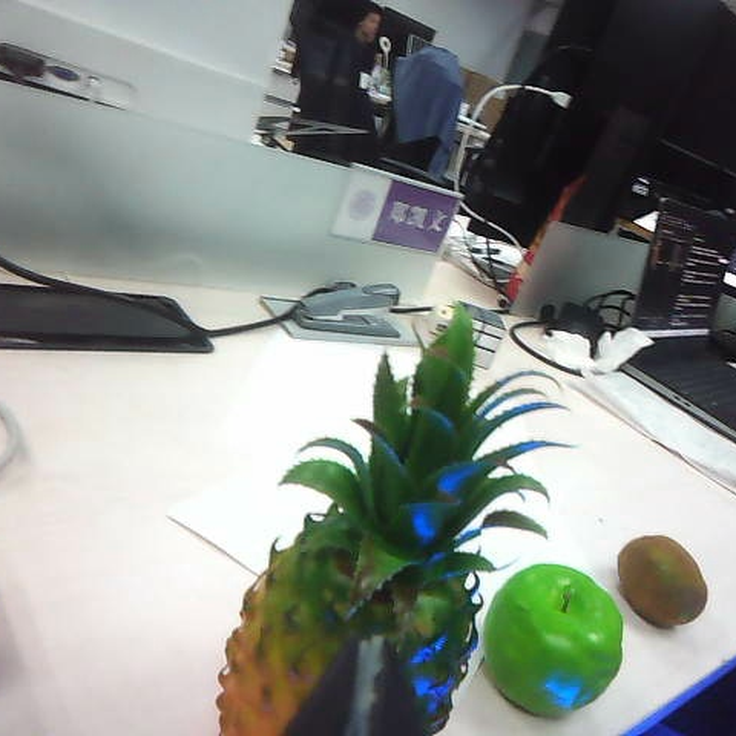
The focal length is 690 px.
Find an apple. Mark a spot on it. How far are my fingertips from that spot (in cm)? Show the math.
Where the fingertips would meet: at (368, 649), depth ≈ 9.5 cm
Apple: at (551, 637), depth ≈ 37.6 cm
Ahead = object depth − fingertip depth = 37.6 − 9.5 = 28.1 cm
Right of the fingertips ≈ 7.1 cm
Down from the fingertips ≈ 10.6 cm
Straight-line distance = √(ahead² + right² + down²) = √(28.1² + 7.1² + 10.6²) = 30.9 cm
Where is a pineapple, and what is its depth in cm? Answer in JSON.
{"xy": [376, 584], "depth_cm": 23.2}
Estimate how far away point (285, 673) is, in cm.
26.9
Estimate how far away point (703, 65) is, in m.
1.286
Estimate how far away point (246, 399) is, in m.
0.591
